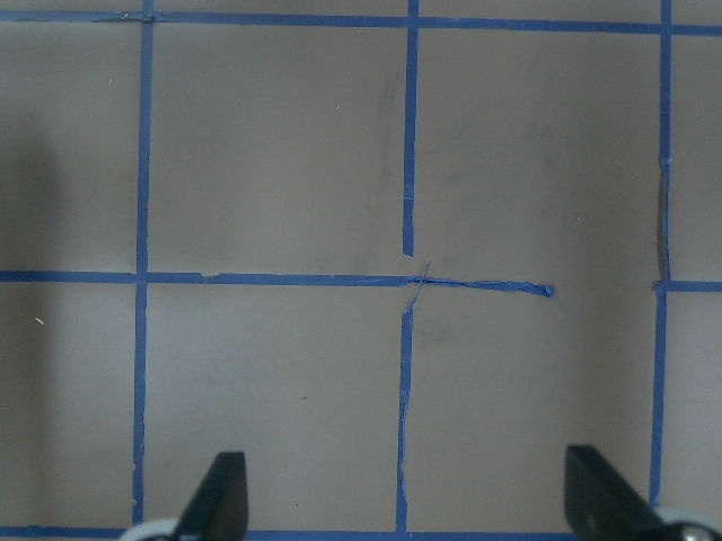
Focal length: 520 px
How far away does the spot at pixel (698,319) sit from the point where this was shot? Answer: About 491 mm from the camera.
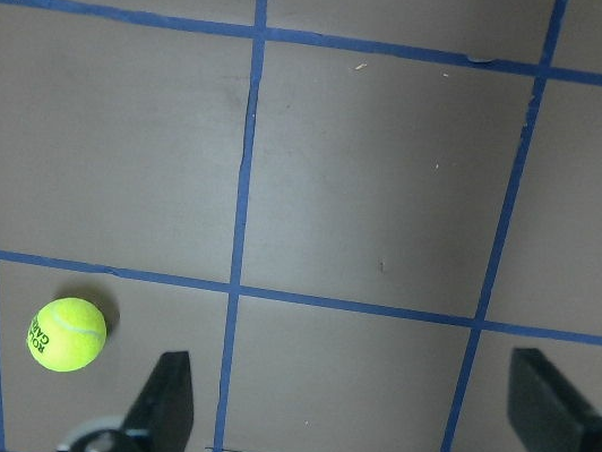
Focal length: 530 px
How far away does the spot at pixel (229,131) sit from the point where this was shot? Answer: About 473 mm from the camera.
